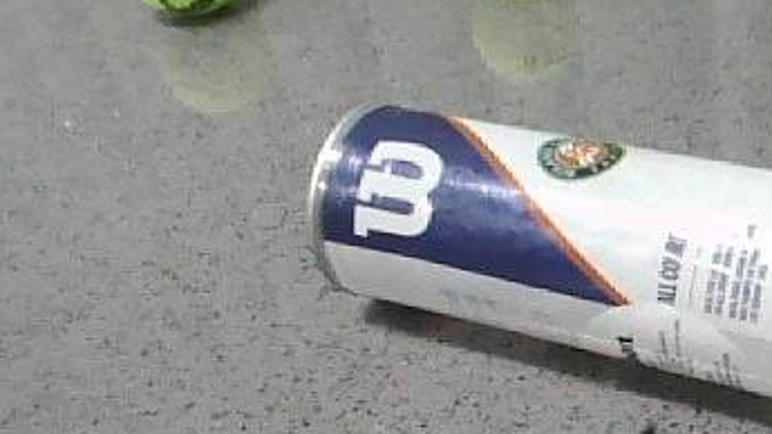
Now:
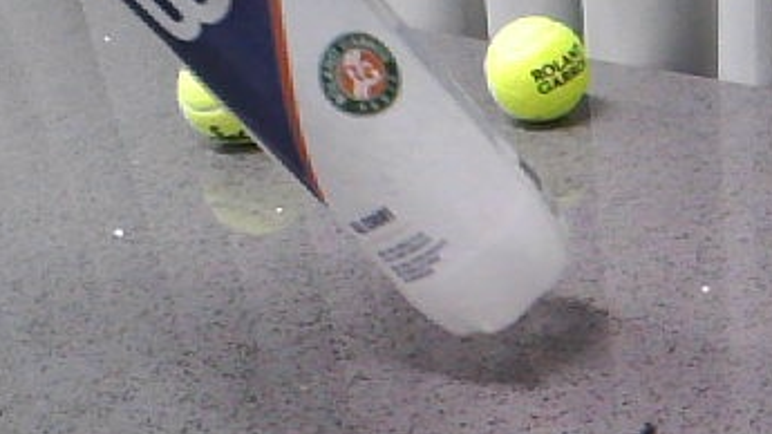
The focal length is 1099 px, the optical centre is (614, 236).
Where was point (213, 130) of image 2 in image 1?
[163, 3]
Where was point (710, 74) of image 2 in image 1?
out of view
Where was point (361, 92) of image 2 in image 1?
moved
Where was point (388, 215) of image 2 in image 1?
moved
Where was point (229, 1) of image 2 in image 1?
moved
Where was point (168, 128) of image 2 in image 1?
out of view
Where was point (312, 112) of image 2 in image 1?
moved
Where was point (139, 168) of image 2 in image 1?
[88, 46]
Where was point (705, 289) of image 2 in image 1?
hidden
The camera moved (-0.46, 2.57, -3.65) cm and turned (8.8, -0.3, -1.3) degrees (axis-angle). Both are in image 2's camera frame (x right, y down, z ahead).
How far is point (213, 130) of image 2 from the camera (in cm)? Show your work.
Match in image 1: (163, 3)
Lens distortion: small
Without the rotation = (163, 3) rotated by (-8.8, 0.3, 1.3) degrees = (182, 166)
Shift in y = 166 − 130 = 36 px
Pixels from centre = 166 − 236 = -70 px
Depth = (focal length × move down − pixels from centre × move ahead) ÷ shift = (1099 × 2.57 − (-70) × (-3.65)) ÷ 36 = (2824.43 − 255.5) ÷ 36 = 2568.93 ÷ 36 = 71.4 cm
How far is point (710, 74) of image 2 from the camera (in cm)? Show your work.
Match in image 1: out of view, so can't triangulate
Depth by eye ≈ 82.0 cm
